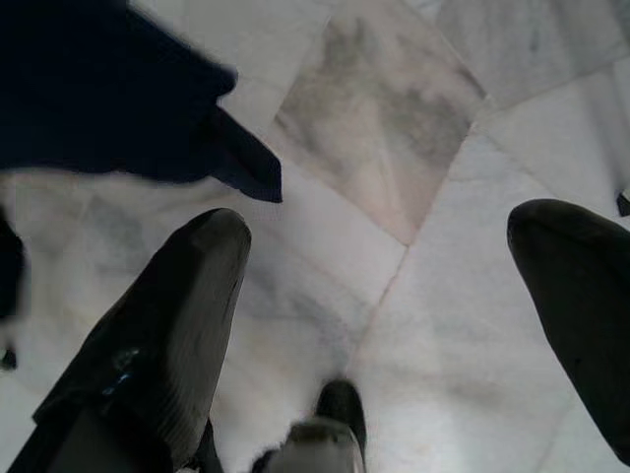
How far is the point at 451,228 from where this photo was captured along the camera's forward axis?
0.640m

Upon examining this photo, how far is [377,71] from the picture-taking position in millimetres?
686

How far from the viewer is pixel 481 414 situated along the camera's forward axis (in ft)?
1.973

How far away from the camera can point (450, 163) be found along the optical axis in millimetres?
655

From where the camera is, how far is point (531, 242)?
0.294 feet

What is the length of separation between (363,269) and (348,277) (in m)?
0.027

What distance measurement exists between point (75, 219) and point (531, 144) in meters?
0.786

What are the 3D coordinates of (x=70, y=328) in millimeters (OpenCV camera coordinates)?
(-414, 163, 671)

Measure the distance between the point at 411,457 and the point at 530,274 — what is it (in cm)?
61.4

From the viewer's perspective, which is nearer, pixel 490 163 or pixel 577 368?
pixel 577 368

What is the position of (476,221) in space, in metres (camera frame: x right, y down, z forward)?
(0.257, -0.017, 0.639)

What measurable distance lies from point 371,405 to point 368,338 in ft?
0.330

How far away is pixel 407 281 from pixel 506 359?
7.41 inches

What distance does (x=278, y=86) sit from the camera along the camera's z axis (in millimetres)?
697

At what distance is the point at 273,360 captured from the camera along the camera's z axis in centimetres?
63.2

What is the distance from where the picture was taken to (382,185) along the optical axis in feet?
2.158

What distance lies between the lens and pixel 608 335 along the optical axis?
0.067 metres

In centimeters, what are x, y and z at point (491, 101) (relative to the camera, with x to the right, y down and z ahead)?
(29.3, -21.8, 66.4)

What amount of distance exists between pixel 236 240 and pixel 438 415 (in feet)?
2.028

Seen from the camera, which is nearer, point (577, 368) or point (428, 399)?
point (577, 368)
